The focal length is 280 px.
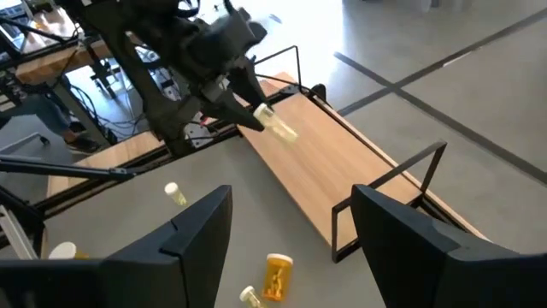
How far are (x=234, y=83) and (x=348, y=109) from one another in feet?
5.695

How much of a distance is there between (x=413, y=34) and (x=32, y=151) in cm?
342.3

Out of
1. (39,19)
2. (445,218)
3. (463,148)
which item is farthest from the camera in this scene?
(39,19)

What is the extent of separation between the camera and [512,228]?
1.263m

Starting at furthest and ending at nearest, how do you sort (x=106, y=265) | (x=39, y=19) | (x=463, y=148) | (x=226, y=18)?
(x=39, y=19)
(x=463, y=148)
(x=226, y=18)
(x=106, y=265)

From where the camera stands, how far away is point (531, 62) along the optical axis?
6.574 ft

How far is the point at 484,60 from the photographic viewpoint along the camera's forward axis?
211.6 cm

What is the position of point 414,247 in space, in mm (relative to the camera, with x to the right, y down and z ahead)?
(35, 23, 68)

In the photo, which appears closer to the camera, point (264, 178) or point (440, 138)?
point (264, 178)

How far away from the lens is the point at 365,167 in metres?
0.560

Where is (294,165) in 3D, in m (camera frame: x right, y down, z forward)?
(0.047, 0.026, 0.593)

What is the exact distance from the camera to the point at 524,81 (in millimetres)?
1885

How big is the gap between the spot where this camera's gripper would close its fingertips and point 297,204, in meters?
0.438

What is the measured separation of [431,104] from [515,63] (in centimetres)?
78.9

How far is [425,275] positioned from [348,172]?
50.8cm

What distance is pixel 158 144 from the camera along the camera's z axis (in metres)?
0.772

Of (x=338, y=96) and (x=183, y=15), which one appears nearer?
(x=183, y=15)

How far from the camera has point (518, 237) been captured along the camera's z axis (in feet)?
4.038

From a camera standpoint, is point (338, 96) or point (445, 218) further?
point (338, 96)

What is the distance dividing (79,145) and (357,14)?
9.607 ft

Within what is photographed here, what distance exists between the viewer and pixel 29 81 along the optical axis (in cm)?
132.6

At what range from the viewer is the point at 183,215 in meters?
0.080

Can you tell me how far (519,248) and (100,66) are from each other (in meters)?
2.179

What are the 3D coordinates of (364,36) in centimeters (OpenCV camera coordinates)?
(87.9, -111.2, 265.5)

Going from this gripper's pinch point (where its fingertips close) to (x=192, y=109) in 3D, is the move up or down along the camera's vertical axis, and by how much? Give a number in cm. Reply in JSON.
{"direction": "up", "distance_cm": 6.5}

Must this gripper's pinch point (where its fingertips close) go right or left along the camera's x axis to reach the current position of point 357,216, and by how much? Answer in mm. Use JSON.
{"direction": "right", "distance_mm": 20}

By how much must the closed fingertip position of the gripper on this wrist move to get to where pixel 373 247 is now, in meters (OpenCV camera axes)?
(0.022, 0.012, -0.020)
